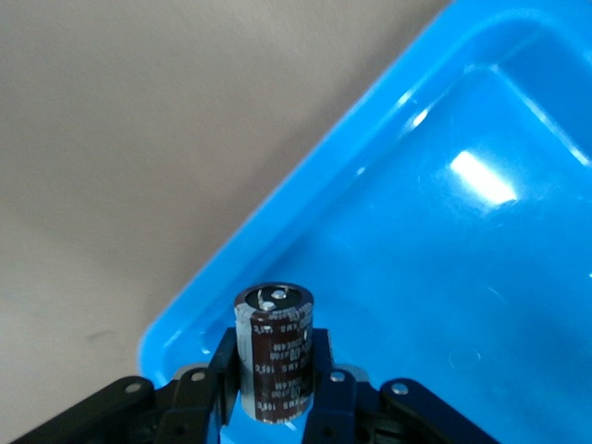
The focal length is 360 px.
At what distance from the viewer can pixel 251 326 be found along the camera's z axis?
12.8 centimetres

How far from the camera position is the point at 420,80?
0.432 feet

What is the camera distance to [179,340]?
0.182 metres

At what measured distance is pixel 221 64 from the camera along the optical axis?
17.5 centimetres

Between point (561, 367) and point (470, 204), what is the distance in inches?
4.07

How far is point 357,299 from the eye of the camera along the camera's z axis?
0.192 metres

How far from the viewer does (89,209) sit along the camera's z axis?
0.675 ft

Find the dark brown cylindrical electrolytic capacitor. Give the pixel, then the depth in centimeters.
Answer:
(274,351), 12.8 centimeters

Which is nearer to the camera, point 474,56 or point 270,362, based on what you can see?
point 270,362

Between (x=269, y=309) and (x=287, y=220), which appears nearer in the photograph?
(x=269, y=309)

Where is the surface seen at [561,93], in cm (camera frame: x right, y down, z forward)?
(10.9, -5.5, 14.7)

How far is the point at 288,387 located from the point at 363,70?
14.1 centimetres

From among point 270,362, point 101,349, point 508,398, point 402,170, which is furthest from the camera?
point 101,349

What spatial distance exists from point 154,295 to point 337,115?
14.8 cm

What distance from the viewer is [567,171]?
0.164m

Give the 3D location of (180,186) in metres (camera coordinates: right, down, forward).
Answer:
(-0.064, -0.022, 0.194)

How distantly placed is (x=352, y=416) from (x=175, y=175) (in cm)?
15.1

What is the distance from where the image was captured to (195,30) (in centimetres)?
17.3
